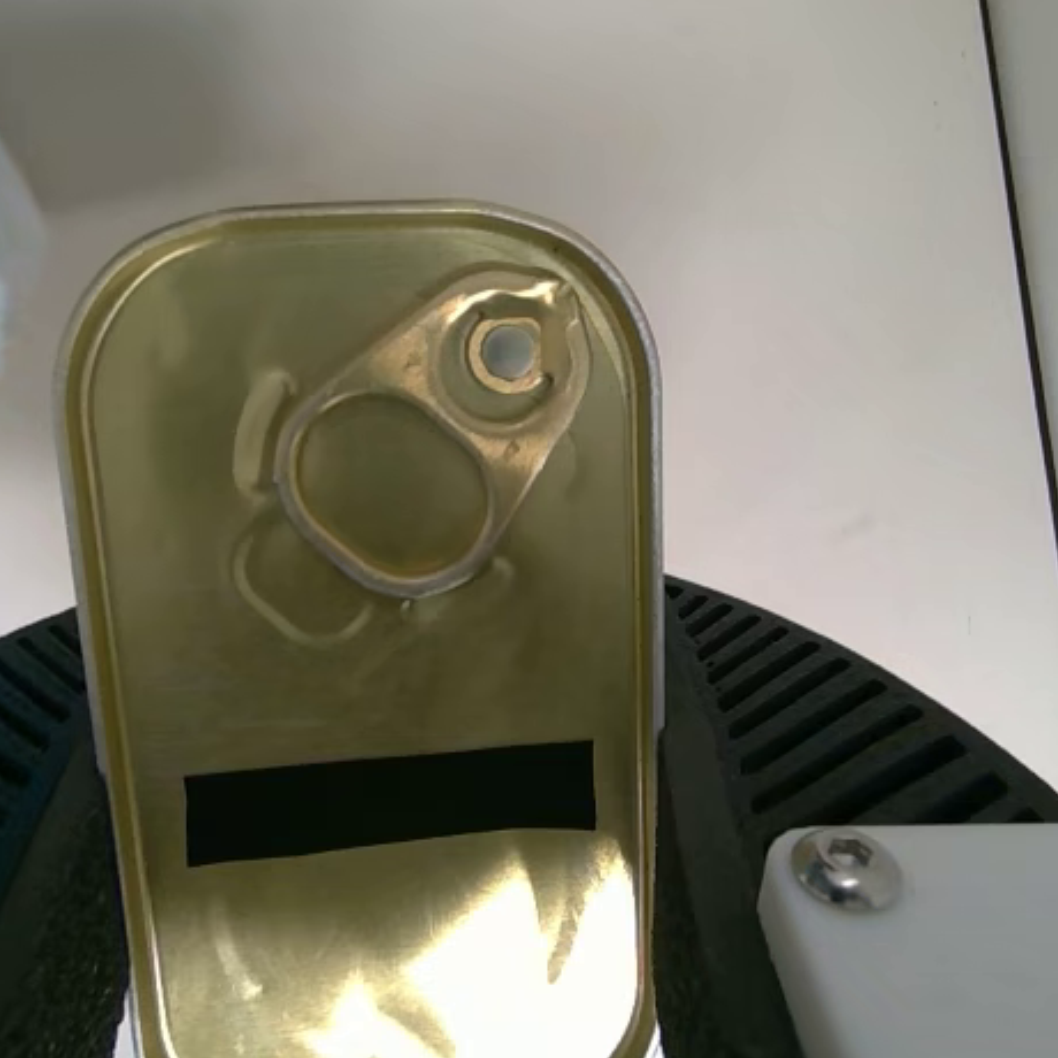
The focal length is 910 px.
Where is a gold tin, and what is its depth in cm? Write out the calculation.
Location: (359, 428)
Opposite edges: (87, 655), (658, 646)
Apparent span = √((658 − 87)² + (655 − 646)²) = 571 px
True span ≈ 5.2 cm
Depth = focal length × true span / apparent span = 910 × 5.2 / 571 = 8.3 cm
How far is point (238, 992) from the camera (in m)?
0.086
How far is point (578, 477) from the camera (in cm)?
8.3
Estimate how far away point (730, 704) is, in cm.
9.1
